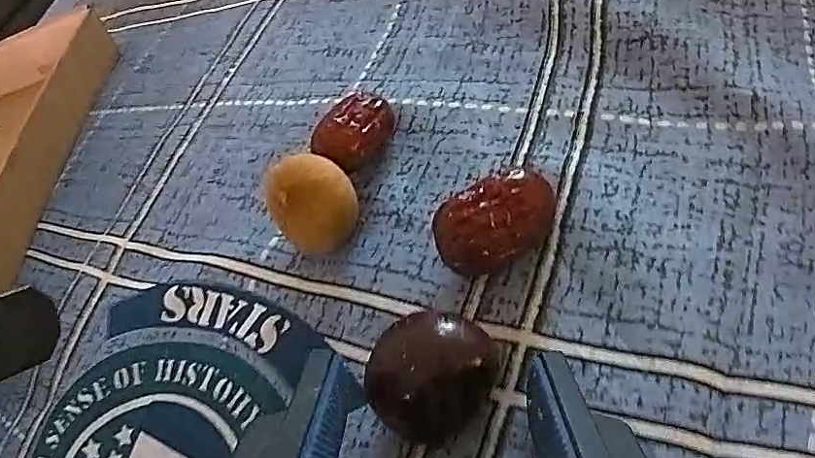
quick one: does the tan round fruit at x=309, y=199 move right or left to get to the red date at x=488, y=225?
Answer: Right
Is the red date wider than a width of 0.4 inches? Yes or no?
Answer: Yes
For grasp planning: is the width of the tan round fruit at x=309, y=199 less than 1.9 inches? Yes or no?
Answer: Yes
